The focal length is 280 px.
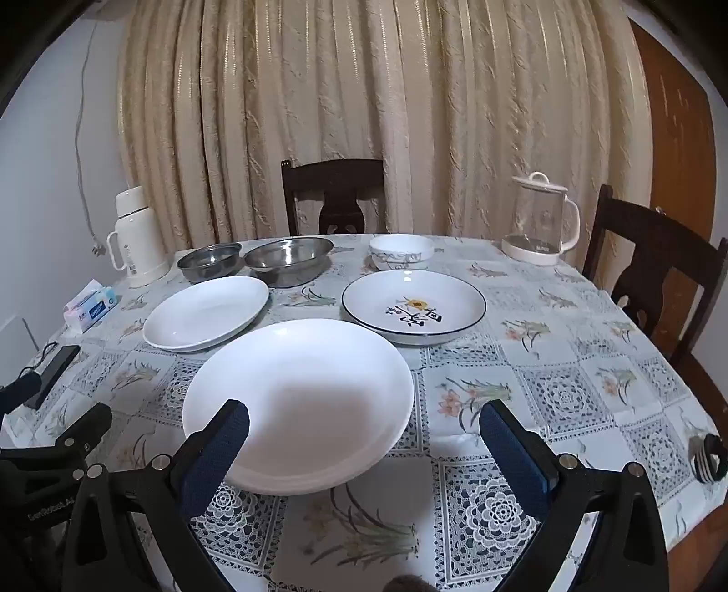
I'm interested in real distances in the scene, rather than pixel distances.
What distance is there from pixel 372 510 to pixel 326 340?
0.18 metres

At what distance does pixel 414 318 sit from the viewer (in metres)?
0.35

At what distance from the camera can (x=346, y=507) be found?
0.529 feet

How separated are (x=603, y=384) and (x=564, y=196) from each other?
0.45m

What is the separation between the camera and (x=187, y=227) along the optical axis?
0.92 meters

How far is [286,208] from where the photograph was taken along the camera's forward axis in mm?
916

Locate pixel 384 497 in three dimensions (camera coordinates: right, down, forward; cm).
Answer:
(1.2, 12.3, 16.7)

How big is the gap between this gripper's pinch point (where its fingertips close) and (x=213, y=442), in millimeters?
75

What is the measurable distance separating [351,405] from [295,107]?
0.98m

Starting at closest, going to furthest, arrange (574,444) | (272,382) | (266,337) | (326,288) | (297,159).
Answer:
(574,444)
(272,382)
(266,337)
(326,288)
(297,159)

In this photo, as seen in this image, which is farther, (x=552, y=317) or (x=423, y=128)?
(x=423, y=128)

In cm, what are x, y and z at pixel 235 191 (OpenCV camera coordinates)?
(-45.6, -45.0, 82.3)

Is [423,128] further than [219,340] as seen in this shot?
Yes

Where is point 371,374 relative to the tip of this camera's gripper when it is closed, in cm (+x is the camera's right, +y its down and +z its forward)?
(0.4, 1.4, 13.1)

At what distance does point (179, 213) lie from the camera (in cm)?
87.1

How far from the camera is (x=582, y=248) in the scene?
80.6 centimetres

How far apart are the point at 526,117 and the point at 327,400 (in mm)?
940

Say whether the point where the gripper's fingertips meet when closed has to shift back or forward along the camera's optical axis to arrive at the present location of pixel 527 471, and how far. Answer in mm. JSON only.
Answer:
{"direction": "back", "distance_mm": 65}

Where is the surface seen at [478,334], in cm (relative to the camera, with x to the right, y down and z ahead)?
(13.9, 1.7, 32.7)

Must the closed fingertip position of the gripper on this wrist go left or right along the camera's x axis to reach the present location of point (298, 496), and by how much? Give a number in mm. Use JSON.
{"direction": "left", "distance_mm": 49}

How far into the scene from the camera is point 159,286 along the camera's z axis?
1.686 feet

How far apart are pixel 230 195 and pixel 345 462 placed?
0.97m

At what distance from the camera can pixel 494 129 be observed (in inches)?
28.10

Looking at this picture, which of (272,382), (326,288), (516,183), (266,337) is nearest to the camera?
(272,382)

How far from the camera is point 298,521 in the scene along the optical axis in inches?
5.93

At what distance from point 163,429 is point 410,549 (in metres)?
0.24

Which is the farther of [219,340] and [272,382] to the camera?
[219,340]
